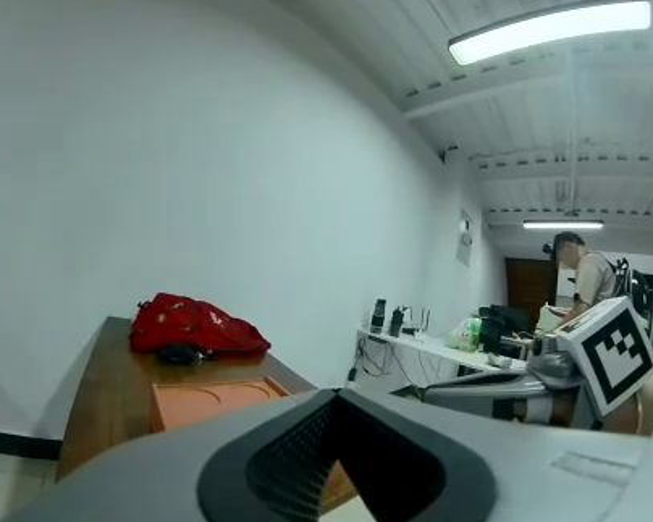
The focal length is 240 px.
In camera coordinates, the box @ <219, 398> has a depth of 38 cm.
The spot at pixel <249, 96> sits 113 cm from the camera.
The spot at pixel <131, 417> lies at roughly 32 cm from the camera.
